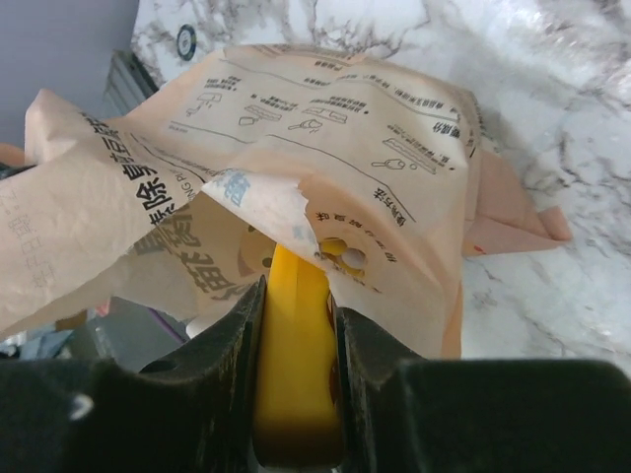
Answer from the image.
| Euclidean the yellow scoop seen at (291, 335)–point (516, 162) | 197 mm. |
| camera range to the yellow scoop seen at (291, 335) | 108 mm. |
| camera proximity point (131, 183) vs point (379, 48) | Point (131, 183). |
| range to point (326, 332) | 112 mm. |
